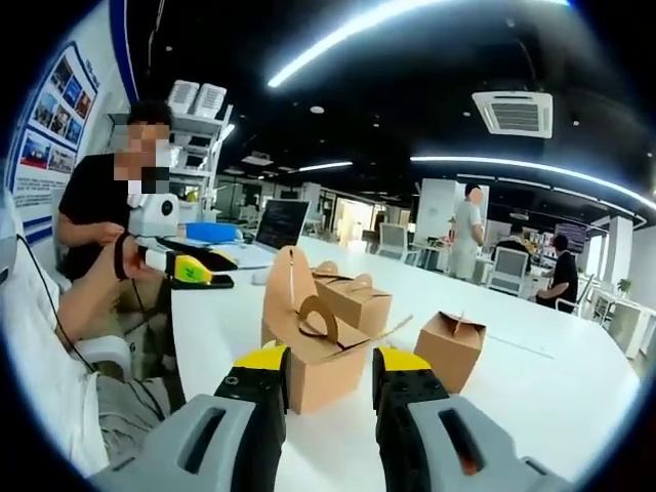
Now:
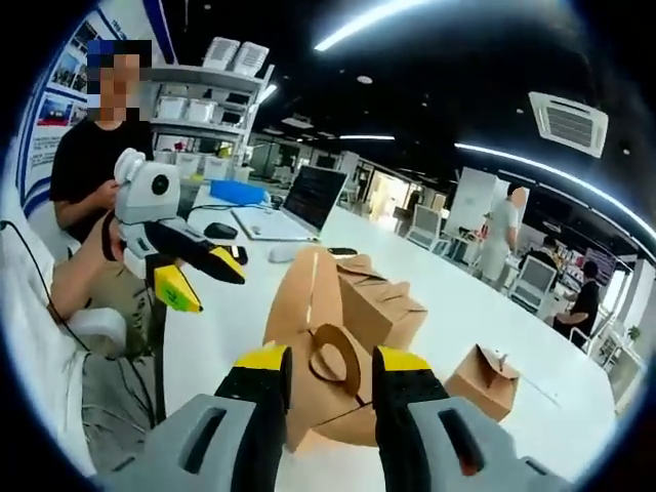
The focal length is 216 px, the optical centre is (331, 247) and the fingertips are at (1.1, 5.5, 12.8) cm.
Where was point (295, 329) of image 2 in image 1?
[284, 310]
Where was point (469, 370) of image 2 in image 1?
[435, 327]
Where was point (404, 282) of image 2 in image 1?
[364, 274]
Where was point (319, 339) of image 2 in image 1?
[303, 313]
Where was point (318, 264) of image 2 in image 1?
[296, 258]
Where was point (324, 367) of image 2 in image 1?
[310, 328]
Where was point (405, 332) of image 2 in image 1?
[375, 311]
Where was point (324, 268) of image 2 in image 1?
[299, 262]
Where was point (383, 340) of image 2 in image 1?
[359, 318]
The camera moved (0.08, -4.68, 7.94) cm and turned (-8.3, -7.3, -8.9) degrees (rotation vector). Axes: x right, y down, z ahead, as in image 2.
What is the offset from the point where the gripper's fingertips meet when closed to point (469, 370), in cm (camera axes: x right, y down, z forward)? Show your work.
In image 1: (435, 327)
Lens distortion: too large to triangulate
Depth by eye ≈ 18.6 cm
Right of the camera ≈ 16.3 cm
Down from the camera ≈ 14.6 cm
From the fingertips = (right, down, depth) - fingertips = (16.3, 14.6, 18.6) - (1.1, 5.5, 12.8) = (15.2, 9.1, 5.8) cm
Between the fingers? no
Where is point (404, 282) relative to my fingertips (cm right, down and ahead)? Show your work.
In image 1: (364, 274)
Lens distortion: small
With the camera's turn undone = (364, 274) rotated by (8.3, 7.3, 8.9) degrees = (390, 250)
Shift in y = 250 - 282 = -32 px
Pixels from centre = 250 - 247 = 3 px
Depth = (focal length · move down - pixels from centre · move ahead) / shift = (216 · (-4.68) - 3 · 7.94) / (-32) = (-1010.88 - 23.82) / (-32) = -1034.7 / (-32) = 32.3 cm
Right of the camera ≈ 11.3 cm
Down from the camera ≈ 5.5 cm
From the fingertips = (right, down, depth) - fingertips = (11.3, 5.5, 32.3) - (1.1, 5.5, 12.8) = (10.2, 0.0, 19.5) cm
Between the fingers? no
